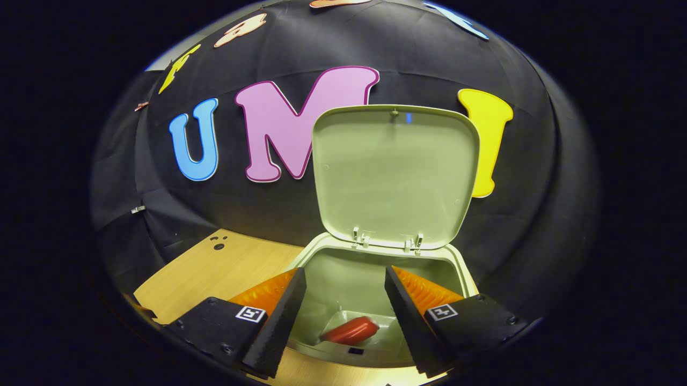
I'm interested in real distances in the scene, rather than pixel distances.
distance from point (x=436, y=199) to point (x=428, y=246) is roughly 7.5 cm
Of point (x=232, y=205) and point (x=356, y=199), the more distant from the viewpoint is point (x=232, y=205).
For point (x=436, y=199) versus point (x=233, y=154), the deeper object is point (x=233, y=154).
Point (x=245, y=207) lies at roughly 51.7 cm from the camera.
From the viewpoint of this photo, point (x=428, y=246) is 20.2 cm away.
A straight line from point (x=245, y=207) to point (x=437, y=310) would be 59.4 cm long.
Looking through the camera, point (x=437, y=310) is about 6.1 cm away.
